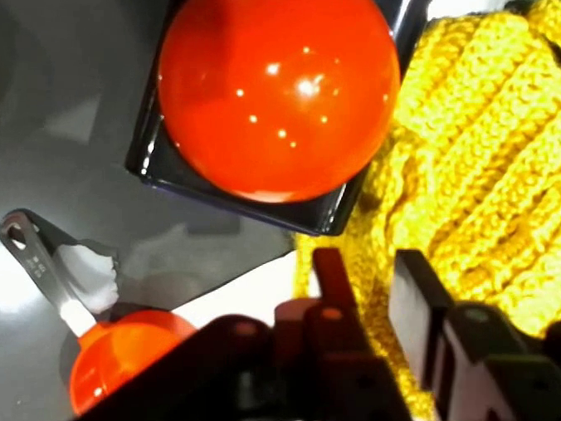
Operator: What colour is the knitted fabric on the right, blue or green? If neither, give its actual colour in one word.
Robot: Yellow
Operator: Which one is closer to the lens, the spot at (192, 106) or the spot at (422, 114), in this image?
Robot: The spot at (192, 106).
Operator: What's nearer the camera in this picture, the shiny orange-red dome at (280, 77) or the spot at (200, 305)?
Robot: The shiny orange-red dome at (280, 77).
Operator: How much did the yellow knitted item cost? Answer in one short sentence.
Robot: The photo can't show what it cost.
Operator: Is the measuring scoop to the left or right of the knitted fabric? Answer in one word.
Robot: Left
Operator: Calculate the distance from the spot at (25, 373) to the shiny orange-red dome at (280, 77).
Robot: 10.3 inches.
